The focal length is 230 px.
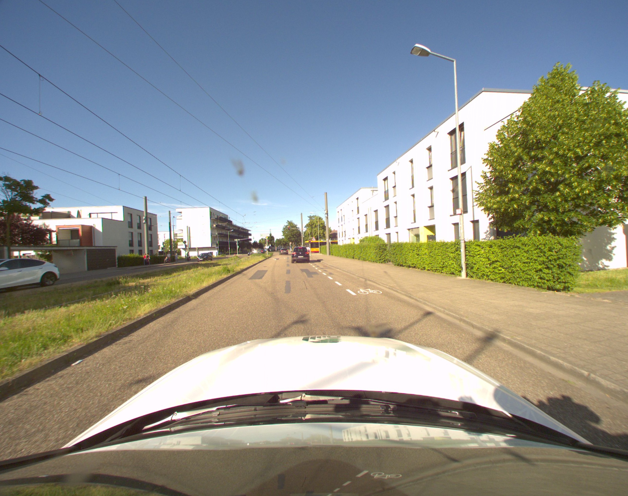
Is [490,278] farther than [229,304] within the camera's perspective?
Yes

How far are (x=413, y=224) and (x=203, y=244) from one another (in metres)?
75.3

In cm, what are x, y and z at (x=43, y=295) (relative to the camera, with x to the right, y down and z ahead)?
(-1111, 194, 950)

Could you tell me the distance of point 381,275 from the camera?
10842mm

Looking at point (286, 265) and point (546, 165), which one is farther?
point (286, 265)

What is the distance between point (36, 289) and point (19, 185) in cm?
802

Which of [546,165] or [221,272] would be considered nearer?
[546,165]

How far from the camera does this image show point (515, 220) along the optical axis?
7707 millimetres

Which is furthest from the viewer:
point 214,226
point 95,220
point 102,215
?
point 214,226

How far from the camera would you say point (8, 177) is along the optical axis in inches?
578

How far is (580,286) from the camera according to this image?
633 cm

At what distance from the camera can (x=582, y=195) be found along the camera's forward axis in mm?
6125

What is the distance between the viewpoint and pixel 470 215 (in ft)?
43.7

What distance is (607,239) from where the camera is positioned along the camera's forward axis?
935 centimetres

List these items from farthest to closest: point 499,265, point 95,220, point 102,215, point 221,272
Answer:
point 102,215, point 95,220, point 221,272, point 499,265

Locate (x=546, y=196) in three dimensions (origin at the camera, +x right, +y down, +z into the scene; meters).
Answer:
(6.48, -1.41, 6.67)

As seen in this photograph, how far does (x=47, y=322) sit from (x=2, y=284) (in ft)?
33.4

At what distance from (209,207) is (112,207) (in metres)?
44.9

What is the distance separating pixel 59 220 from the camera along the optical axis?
101 feet

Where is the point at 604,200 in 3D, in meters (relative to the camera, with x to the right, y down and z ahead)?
(7.97, -1.27, 6.54)

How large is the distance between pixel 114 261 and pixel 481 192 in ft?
121

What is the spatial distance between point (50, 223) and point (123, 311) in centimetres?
3996

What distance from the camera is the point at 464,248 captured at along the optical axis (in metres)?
8.90
